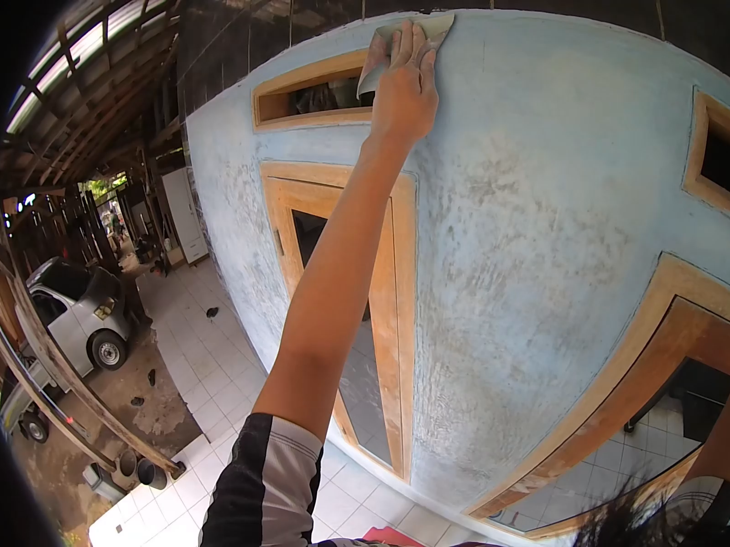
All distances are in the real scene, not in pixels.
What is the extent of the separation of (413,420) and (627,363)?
62.9cm

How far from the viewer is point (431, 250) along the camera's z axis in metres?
0.413

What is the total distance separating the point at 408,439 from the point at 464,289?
727mm

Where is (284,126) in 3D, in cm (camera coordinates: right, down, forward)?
(-18.2, -31.2, 52.7)

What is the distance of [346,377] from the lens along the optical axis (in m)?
0.956

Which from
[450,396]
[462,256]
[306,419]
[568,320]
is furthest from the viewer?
[450,396]

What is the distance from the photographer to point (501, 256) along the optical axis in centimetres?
33.5

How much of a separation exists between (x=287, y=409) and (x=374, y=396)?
27.55 inches

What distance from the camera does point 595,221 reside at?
0.225 m

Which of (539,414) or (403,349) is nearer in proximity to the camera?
(539,414)

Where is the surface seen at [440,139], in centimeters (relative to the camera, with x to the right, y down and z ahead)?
(9.2, -17.3, 32.1)

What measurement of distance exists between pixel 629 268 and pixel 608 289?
0.039 meters

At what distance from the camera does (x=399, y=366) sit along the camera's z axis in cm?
64.9

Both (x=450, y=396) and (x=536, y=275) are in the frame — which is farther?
(x=450, y=396)

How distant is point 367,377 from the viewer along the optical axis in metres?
0.838

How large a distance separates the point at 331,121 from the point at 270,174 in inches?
10.94

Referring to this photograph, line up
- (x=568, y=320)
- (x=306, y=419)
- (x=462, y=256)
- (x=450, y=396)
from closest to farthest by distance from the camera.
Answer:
(x=306, y=419), (x=568, y=320), (x=462, y=256), (x=450, y=396)

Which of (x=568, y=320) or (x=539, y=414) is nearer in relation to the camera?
(x=568, y=320)

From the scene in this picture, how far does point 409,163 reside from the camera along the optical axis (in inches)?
14.65

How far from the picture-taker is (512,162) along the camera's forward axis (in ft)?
0.886

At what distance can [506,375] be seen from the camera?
42.0 cm

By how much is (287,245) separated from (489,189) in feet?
1.826

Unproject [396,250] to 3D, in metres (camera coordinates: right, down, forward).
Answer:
(0.052, -0.038, 0.474)
